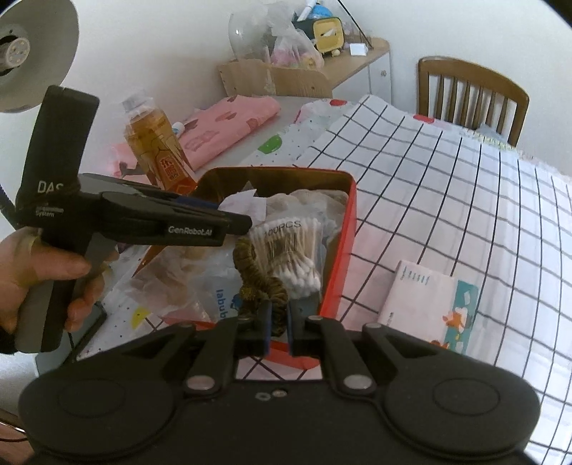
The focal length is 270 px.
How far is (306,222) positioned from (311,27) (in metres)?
0.798

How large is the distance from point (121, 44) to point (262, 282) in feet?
2.181

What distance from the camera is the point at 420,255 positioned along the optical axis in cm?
25.3

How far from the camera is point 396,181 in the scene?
12.90 inches

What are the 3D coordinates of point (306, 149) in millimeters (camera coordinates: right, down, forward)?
(40, -149, 399)

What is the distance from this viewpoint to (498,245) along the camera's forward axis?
233 millimetres

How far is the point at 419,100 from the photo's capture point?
0.869m

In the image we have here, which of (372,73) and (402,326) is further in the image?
(372,73)

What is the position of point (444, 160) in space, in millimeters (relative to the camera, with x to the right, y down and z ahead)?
(248, -127, 335)

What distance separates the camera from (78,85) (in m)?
0.377

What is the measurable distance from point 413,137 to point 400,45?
785mm

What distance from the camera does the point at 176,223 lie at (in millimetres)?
145

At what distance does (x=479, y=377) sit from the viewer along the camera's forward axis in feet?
0.158

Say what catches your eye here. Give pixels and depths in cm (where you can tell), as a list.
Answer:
- red tin box (352, 229)
- brown-gold hair scrunchie (250, 265)
- tissue pack (429, 304): 19.7 cm

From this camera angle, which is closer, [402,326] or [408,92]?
[402,326]

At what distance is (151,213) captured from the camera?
0.132 m

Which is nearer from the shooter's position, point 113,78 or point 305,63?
point 113,78

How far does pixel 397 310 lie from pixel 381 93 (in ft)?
3.091
